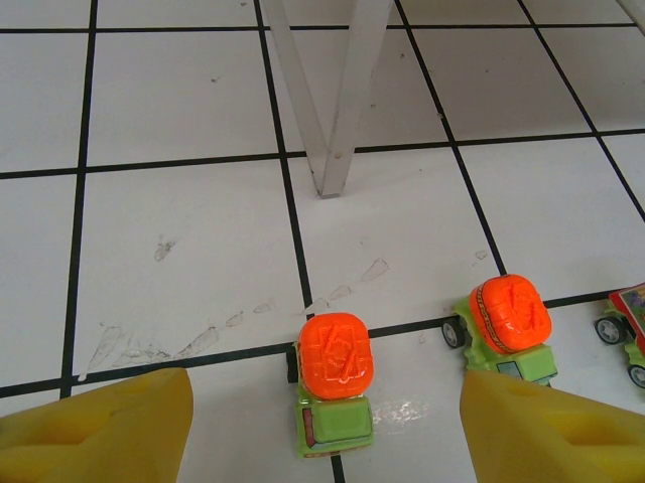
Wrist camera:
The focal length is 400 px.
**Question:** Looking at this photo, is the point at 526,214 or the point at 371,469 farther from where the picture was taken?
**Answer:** The point at 526,214

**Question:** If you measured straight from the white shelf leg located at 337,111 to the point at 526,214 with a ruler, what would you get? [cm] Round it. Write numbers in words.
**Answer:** Thirteen centimetres

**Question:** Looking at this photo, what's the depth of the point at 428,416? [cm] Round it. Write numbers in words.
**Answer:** Seventeen centimetres

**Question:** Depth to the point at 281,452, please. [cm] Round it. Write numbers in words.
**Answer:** Fifteen centimetres

